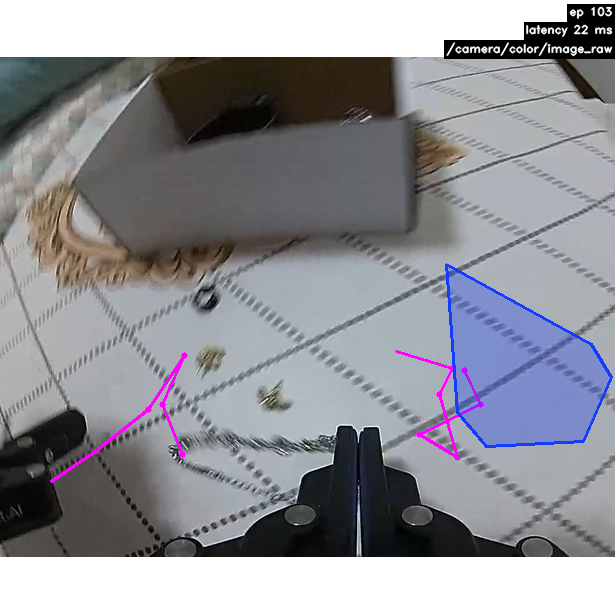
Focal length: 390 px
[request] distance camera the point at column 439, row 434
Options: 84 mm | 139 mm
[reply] 139 mm
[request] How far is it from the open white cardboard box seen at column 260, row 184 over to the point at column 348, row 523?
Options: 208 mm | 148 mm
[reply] 148 mm
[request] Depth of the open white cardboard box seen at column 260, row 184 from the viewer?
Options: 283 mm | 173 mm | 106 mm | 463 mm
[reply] 173 mm
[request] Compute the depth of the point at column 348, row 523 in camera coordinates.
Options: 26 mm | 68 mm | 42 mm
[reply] 68 mm
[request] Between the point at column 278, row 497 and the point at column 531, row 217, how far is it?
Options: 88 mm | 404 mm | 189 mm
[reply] 189 mm
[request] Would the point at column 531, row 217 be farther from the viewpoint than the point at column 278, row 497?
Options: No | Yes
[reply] Yes
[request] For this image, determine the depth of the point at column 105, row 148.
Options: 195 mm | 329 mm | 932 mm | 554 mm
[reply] 195 mm
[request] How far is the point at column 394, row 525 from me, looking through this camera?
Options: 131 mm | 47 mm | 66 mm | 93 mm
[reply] 66 mm
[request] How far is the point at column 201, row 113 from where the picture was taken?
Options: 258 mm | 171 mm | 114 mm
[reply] 258 mm
